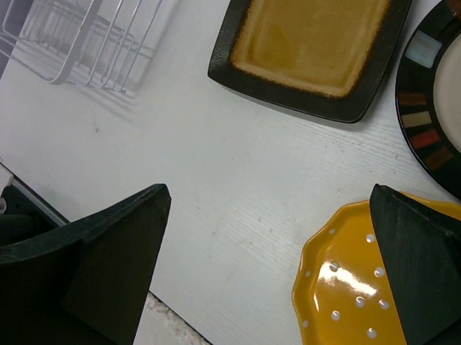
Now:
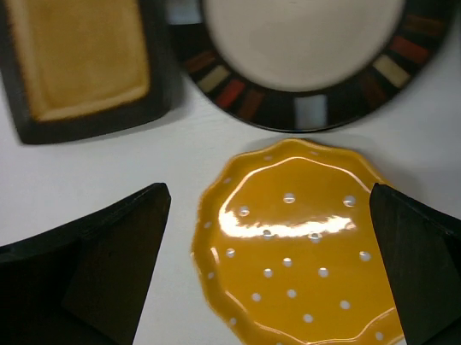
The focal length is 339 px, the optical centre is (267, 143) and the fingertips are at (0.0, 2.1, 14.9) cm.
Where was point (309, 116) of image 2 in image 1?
out of view
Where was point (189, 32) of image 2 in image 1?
[418, 71]
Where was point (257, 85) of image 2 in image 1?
[452, 146]
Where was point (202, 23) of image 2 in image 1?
[432, 70]
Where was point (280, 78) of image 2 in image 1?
out of view
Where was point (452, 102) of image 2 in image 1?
out of view
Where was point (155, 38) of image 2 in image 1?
[385, 60]
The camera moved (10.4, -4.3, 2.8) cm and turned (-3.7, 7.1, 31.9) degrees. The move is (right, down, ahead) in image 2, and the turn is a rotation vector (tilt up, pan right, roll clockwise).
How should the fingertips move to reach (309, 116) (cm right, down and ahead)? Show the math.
Match in image 1: out of view, so can't triangulate
Depth by eye ≈ 25.8 cm
Right of the camera = (x - centre x) · depth / focal length = (309 - 267) · 25.8 / 339 = 3.2 cm
Down from the camera = (y - centre y) · depth / focal length = (116 - 143) · 25.8 / 339 = -2.1 cm
Offset = (right, down, depth) - fingertips = (3.2, -2.1, 25.8) - (0.0, 2.1, 14.9) = (3.2, -4.2, 10.9) cm
Would closing now pinch that exact spot? no
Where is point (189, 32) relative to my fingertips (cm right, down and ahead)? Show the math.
Match in image 1: (418, 71)
Lens distortion: small
Corrected for the turn = (418, 71) rotated by (3.7, -7.1, -31.9) degrees = (310, -5)
Disparity in x = 310 - 189 = 121 px
Pixels from centre = 310 - 267 = 43 px
Depth = (focal length · move right - pixels from centre · move ahead) / disparity = (339 · 10.4 - 43 · 2.8) / 121 = (3525.6 - 120.4) / 121 = 3405.2 / 121 = 28.1 cm
Right of the camera ≈ -6.5 cm
Down from the camera ≈ -9.4 cm
Offset = (right, down, depth) - fingertips = (-6.5, -9.4, 28.1) - (0.0, 2.1, 14.9) = (-6.5, -11.5, 13.2) cm
Would closing now pinch that exact spot? no
